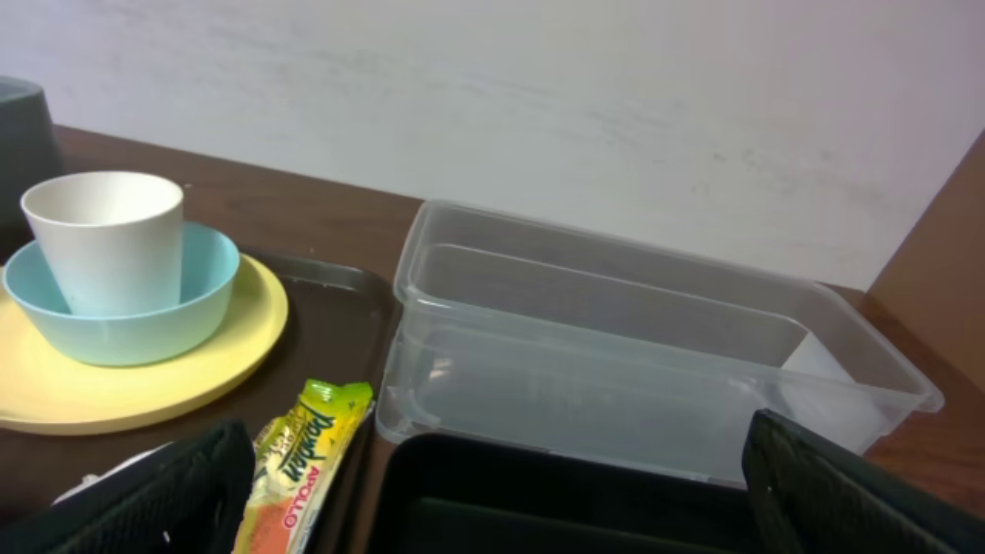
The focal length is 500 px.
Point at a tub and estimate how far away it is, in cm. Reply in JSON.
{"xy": [616, 339], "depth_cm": 25.4}
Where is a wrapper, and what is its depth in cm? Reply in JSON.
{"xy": [300, 463], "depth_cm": 24.2}
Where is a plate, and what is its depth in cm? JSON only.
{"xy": [233, 339], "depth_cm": 32.6}
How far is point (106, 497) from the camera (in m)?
0.063
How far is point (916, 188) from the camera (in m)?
0.588
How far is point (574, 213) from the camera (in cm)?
61.1
